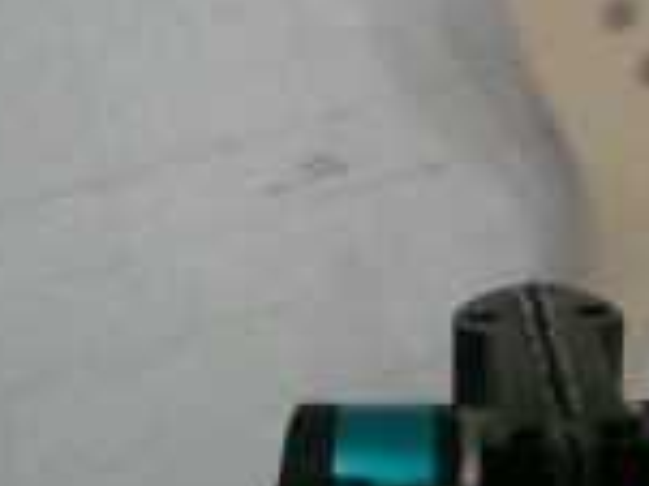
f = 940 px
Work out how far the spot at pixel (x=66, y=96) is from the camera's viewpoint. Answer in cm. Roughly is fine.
About 20 centimeters.
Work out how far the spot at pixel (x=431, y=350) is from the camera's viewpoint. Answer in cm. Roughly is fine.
About 15 centimeters.
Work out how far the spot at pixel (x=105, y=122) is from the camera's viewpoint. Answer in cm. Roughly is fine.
About 19 centimeters.
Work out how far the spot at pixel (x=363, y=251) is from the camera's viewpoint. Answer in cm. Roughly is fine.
About 16 centimeters.
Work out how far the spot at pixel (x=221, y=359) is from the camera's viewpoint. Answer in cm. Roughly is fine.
About 15 centimeters.
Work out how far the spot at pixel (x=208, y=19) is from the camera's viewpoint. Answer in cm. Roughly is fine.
About 21 centimeters.
